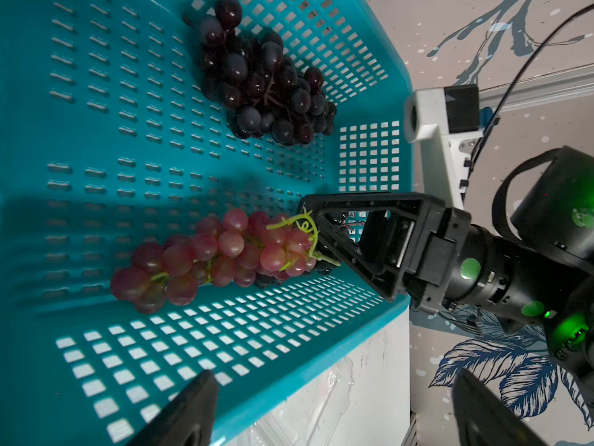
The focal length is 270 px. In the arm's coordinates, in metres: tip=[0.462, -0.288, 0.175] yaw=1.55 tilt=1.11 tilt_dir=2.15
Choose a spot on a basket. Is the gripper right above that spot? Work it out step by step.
Basket: at (94, 157)
Going straight down, the gripper lands at: (156, 328)
Offset right in the picture ≈ -0.023 m
Offset up in the picture ≈ 0.093 m
Picture right, in the arm's axes = (cos(yaw), sin(yaw)) = (cos(1.55), sin(1.55)) = (0.021, 1.000)
Picture up, in the arm's axes = (-sin(yaw), cos(yaw)) = (-1.000, 0.021)
Move = offset right × picture right + offset up × picture up = -0.023 × (0.021, 1.000) + 0.093 × (-1.000, 0.021) = (-0.093, -0.021) m
New position = tip + move = (0.462, -0.288) + (-0.093, -0.021) = (0.369, -0.309) m
Distance to move = √((-0.093)² + (-0.021)²) = 0.095 m
Lined up (within 0.02 m)? 0.095 ≥ 0.02, so no
